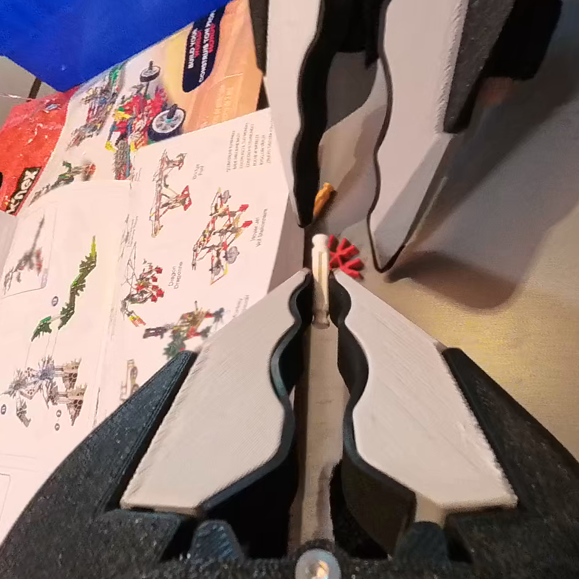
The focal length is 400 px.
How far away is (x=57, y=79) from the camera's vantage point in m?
0.43

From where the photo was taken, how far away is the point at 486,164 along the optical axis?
0.17 m

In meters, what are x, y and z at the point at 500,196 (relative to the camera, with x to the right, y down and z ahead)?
(0.091, -0.038, 0.164)

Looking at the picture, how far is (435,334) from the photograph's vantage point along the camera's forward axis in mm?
157

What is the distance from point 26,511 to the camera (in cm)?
6.5

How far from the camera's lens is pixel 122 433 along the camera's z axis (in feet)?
0.25

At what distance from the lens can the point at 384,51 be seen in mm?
123

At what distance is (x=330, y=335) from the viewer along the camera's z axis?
18.2cm

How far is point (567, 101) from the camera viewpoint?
163 mm

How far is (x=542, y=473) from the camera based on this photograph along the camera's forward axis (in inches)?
2.42

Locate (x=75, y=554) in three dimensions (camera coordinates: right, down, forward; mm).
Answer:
(-30, 38, 58)

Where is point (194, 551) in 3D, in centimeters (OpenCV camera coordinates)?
(-1.3, 3.8, 5.6)
